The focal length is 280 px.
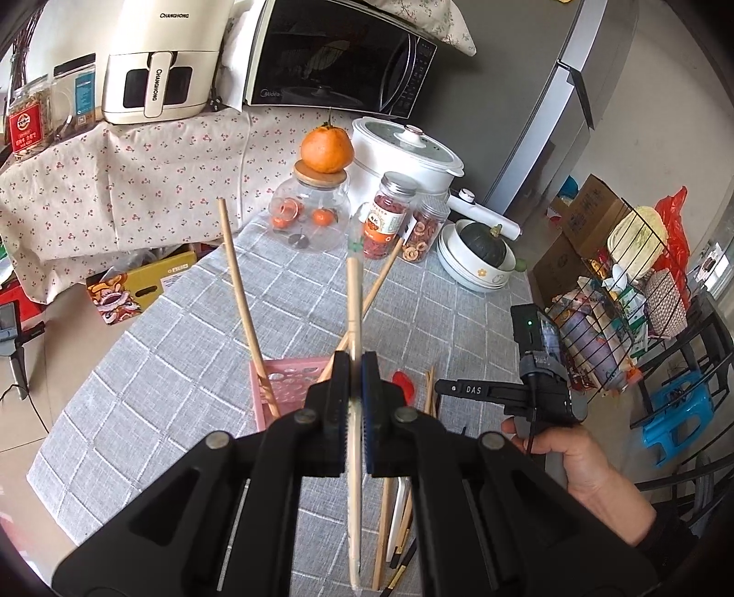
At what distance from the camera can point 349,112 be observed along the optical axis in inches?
23.23

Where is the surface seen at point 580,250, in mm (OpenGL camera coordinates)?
(893, 153, -845)

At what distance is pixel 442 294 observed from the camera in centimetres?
48.3

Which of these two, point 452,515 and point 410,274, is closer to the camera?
point 452,515

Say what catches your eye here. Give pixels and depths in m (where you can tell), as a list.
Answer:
- round glass jar (312, 216)
- pink perforated holder (287, 381): 0.237 m
- white cooker (404, 154): 0.420 m

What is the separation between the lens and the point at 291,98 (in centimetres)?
44.8

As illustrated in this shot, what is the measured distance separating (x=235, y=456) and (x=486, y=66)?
3.101ft

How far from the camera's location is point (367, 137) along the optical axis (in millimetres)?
434

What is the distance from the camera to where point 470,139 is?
2.310ft

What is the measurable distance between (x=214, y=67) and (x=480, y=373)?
73.3cm

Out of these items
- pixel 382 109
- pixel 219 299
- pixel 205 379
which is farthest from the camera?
pixel 382 109

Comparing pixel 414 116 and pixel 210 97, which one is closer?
pixel 210 97

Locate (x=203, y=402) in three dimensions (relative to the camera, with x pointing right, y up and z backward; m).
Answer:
(-0.159, -0.120, -0.252)

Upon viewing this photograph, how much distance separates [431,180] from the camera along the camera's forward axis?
0.452 meters

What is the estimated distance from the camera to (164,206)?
46.0cm

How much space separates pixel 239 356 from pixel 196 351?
2.10 inches

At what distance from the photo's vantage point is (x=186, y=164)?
44.8cm

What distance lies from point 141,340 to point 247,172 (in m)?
0.431
